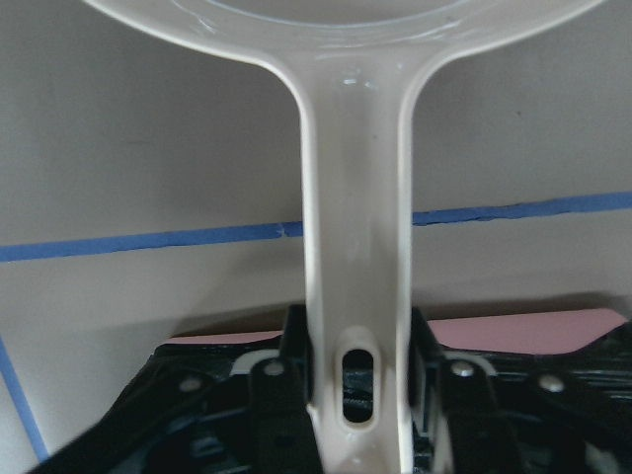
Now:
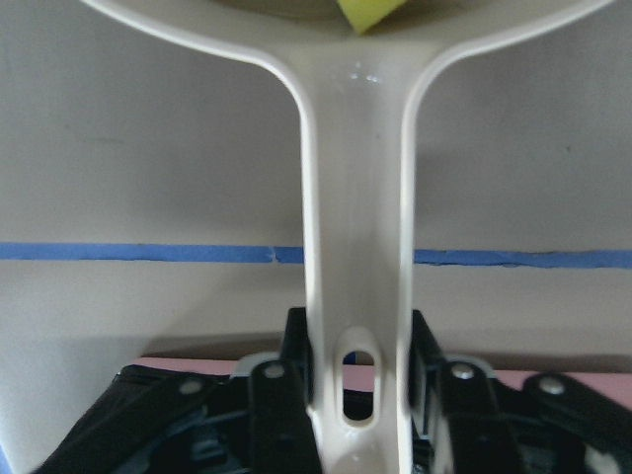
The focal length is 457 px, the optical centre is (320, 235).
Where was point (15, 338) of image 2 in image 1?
[56, 331]
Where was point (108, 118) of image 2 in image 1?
[135, 124]
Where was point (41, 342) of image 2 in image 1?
[81, 333]
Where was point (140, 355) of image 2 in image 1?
[171, 335]
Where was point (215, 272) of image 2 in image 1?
[233, 251]
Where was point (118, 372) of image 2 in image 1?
[152, 353]
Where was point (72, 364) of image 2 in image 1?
[109, 351]
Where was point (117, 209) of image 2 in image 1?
[145, 203]
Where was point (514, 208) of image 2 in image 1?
[482, 169]
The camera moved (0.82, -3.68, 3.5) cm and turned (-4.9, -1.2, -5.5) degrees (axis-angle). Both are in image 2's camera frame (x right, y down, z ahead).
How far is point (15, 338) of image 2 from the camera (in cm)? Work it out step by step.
Match in image 1: (56, 331)
Lens distortion: small
With the camera's turn undone = (56, 331) rotated by (4.9, 1.2, 5.5) degrees = (66, 265)
Shift in y = 265 - 338 = -73 px
Pixels from centre = 265 - 235 = 30 px
Depth = (focal length * move down - pixels from centre * move ahead) / shift = (457 * (-3.68) - 30 * 3.5) / (-73) = (-1681.76 - 105) / (-73) = -1786.76 / (-73) = 24.5 cm
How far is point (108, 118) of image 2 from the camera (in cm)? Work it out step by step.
Match in image 1: (135, 124)
Lens distortion: small
With the camera's turn undone = (135, 124) rotated by (4.9, 1.2, 5.5) degrees = (155, 65)
Shift in y = 65 - 118 = -53 px
Pixels from centre = 65 - 235 = -170 px
Depth = (focal length * move down - pixels from centre * move ahead) / shift = (457 * (-3.68) - (-170) * 3.5) / (-53) = (-1681.76 - (-595)) / (-53) = -1086.76 / (-53) = 20.5 cm
